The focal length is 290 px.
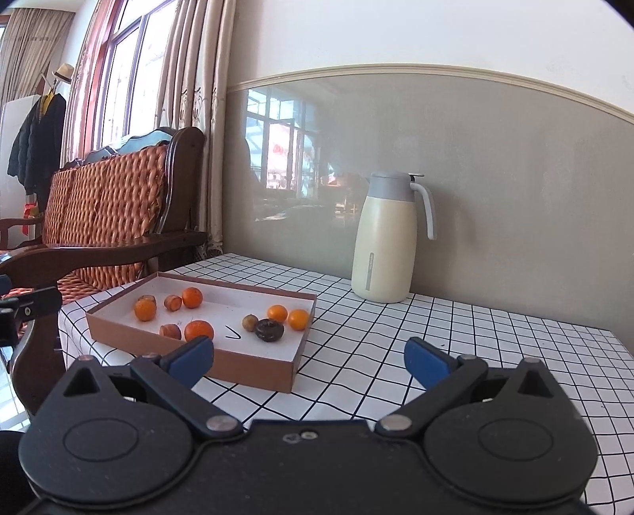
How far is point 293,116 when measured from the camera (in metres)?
0.781

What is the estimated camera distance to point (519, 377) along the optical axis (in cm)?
6.7

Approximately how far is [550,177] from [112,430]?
31.66 inches

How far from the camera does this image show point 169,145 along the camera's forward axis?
79.6 centimetres

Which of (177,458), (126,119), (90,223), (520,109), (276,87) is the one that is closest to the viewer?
(177,458)

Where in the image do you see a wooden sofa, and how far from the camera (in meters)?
(99, 222), 0.988 meters

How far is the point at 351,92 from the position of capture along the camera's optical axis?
68.6 cm

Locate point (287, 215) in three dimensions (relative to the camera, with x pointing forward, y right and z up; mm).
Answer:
(858, -65, 160)

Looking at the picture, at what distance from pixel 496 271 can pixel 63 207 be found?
2037mm

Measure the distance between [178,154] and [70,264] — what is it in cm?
46.9

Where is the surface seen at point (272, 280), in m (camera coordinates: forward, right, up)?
(0.723, -0.089, -0.026)

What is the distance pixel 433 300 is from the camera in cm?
65.7

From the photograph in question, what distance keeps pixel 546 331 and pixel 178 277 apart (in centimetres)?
80.3

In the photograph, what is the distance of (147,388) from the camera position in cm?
6.9

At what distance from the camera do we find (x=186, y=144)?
81.6 centimetres

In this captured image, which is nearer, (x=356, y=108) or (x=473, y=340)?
(x=473, y=340)

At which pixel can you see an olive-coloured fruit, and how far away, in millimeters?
(250, 321), 462 millimeters

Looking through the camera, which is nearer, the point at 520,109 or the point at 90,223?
the point at 520,109

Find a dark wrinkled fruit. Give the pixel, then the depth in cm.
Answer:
(269, 329), 44.3 cm

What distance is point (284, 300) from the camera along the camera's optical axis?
1.751 feet

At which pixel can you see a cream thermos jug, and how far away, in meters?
[386,242], 0.591 meters
